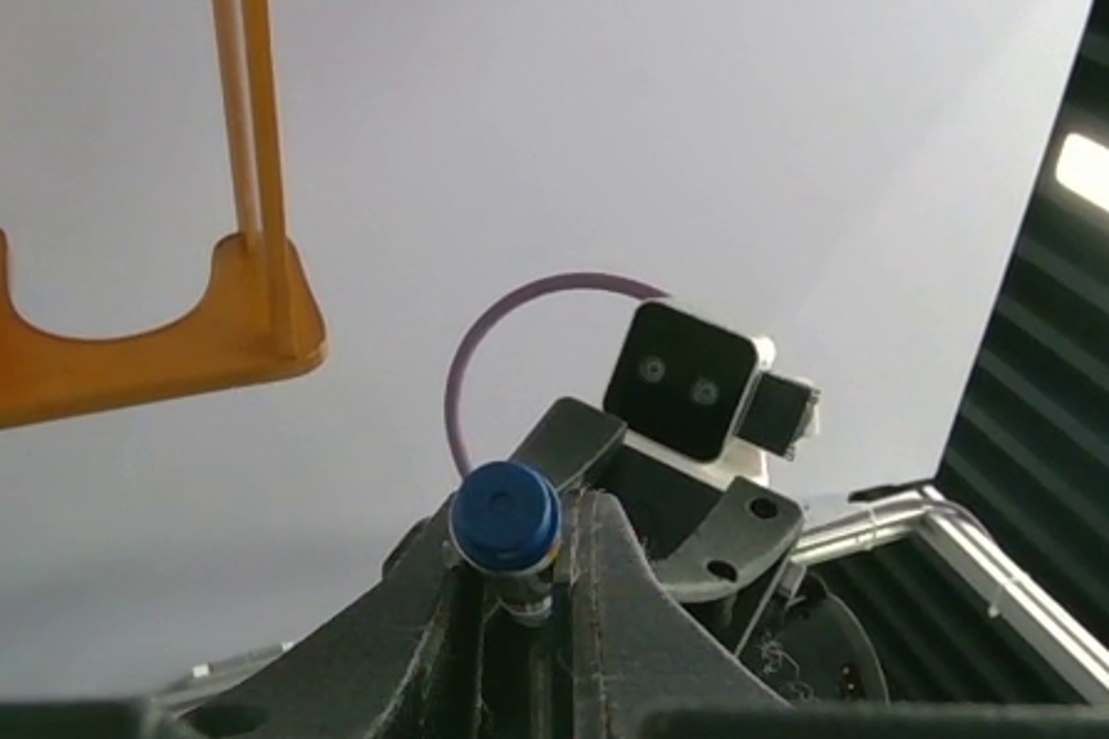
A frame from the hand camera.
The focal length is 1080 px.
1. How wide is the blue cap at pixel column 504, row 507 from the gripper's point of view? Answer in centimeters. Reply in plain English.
Approximately 1.2 cm.
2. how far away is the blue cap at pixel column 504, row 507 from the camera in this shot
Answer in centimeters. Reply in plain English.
11.5 cm, roughly.
